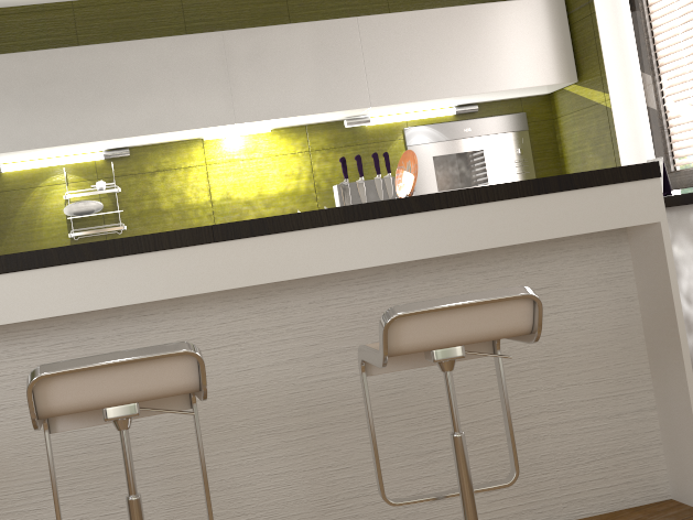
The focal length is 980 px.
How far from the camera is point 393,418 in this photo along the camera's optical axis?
321 cm

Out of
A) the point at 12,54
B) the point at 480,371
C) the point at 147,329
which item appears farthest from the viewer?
the point at 12,54

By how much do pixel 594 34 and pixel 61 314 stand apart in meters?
3.00

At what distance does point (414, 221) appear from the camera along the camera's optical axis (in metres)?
3.02

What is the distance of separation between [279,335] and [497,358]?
712mm

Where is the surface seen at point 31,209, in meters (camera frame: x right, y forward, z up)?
(-1.47, 4.46, 0.23)

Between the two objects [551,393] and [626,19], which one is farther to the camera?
[626,19]

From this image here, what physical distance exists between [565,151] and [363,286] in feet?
7.43

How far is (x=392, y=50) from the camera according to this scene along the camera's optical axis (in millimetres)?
4581

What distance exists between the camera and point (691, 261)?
13.9ft

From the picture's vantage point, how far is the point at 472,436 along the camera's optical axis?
10.7ft

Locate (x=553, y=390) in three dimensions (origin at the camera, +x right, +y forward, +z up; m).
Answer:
(0.69, 3.35, -0.43)

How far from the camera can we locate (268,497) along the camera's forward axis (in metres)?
3.09

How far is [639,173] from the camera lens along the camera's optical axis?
3.22 meters

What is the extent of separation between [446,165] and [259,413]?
7.42ft

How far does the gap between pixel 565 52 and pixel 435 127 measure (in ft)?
2.36

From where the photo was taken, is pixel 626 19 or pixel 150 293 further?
pixel 626 19

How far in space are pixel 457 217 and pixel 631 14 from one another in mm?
2092

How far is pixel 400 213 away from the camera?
118 inches

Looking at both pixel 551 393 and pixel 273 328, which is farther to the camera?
pixel 551 393

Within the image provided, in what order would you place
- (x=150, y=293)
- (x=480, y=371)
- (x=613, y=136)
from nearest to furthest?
(x=150, y=293) < (x=480, y=371) < (x=613, y=136)

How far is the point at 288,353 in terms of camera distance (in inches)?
123

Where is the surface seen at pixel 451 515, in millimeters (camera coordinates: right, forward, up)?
(336, 3247, -825)
